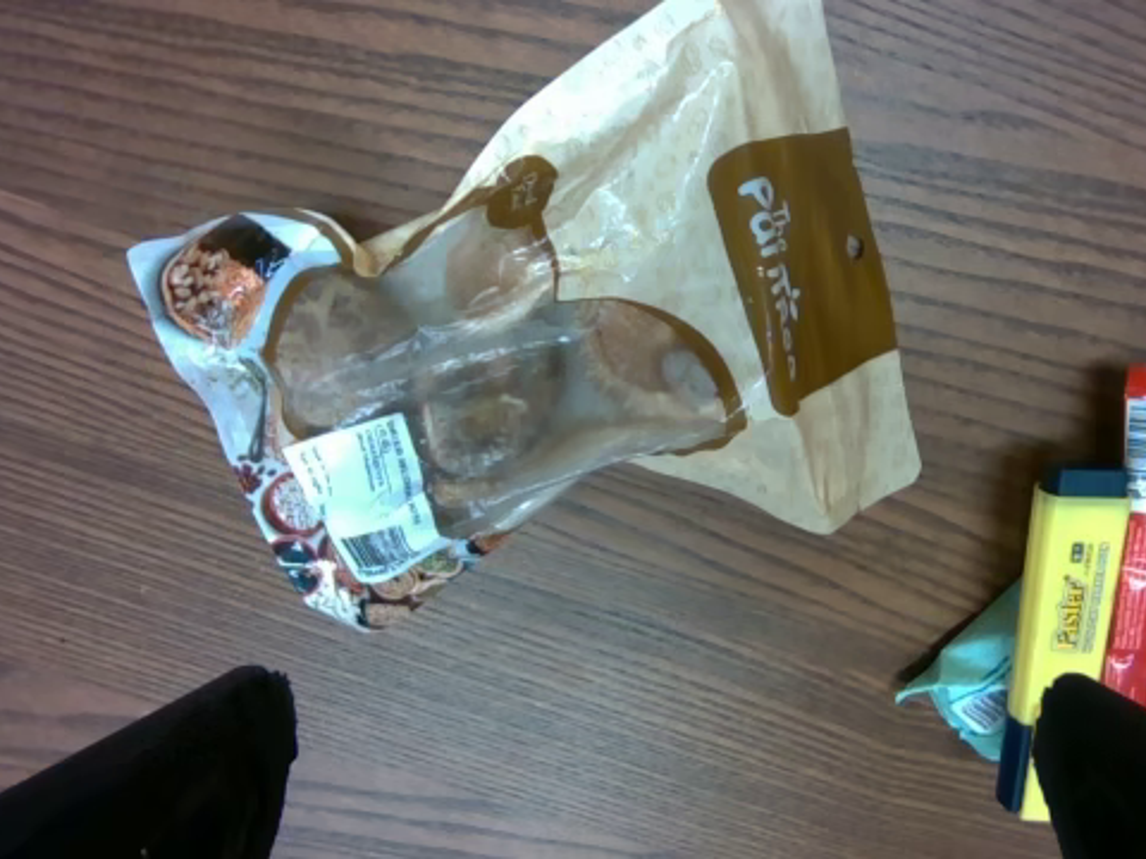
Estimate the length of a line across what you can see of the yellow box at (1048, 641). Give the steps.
Real span ≈ 2.6 cm
Opposite edges: (1015, 637), (1105, 650)
Span in pixels = √((1105 - 1015)² + (650 - 637)²) = 91 px
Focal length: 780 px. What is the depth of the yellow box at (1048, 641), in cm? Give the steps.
Depth = focal length × real span / span in pixels = 780 × 2.6 / 91 = 22.3 cm
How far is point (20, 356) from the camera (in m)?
0.25
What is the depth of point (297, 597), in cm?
26.9
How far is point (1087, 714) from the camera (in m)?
0.08
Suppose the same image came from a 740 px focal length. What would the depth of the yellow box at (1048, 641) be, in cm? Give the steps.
Depth = focal length × real span / span in pixels = 740 × 2.6 / 91 = 21.1 cm
